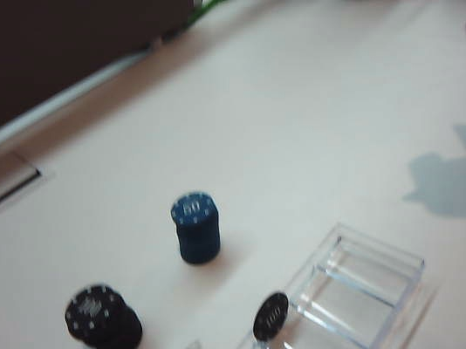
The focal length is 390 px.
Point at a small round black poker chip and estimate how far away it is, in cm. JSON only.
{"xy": [270, 316], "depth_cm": 29.0}
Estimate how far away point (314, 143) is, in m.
0.462
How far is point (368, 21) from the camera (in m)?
0.662
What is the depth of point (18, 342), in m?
0.346
